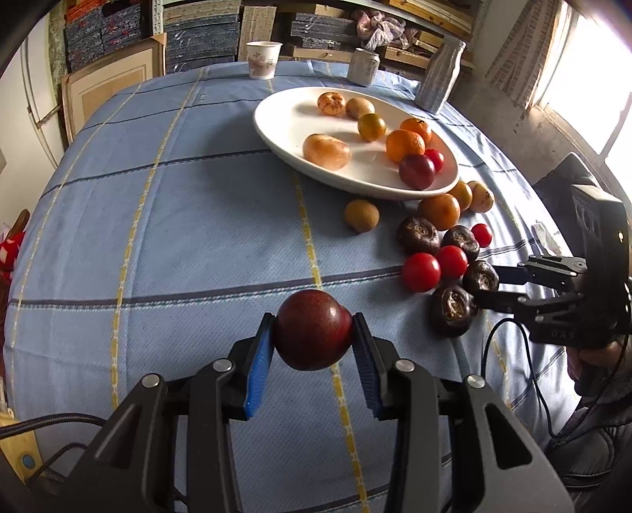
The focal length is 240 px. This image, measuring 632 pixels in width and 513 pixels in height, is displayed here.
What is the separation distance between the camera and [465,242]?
7.85 inches

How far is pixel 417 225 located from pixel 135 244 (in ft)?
0.810

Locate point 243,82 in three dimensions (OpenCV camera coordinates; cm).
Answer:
(-13.9, -35.7, 37.7)

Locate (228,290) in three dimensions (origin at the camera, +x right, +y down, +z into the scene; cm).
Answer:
(-6.0, 2.1, 16.4)

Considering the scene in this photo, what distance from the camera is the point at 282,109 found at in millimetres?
273

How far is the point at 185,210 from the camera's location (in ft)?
0.632

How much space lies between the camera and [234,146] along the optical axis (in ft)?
0.816

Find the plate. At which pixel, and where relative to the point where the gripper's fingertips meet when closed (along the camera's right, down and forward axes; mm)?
(283,118), offset (-36, -213, 137)

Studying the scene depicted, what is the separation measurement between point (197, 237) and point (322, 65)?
57.4 centimetres

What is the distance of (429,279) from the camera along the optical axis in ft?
0.555

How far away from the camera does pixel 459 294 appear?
0.167 m

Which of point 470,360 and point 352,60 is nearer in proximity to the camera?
point 470,360

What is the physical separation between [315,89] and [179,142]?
210 millimetres

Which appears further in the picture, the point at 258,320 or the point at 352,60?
the point at 352,60

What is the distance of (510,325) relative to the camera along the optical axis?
0.596ft

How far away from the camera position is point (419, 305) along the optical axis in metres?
0.180

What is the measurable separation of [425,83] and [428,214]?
42.8cm

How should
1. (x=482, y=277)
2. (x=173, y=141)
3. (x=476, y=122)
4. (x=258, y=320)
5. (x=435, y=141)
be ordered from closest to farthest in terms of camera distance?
(x=258, y=320), (x=482, y=277), (x=173, y=141), (x=435, y=141), (x=476, y=122)

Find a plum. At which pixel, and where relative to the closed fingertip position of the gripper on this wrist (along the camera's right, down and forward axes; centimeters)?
[315,334], offset (0.1, -0.4, -3.2)
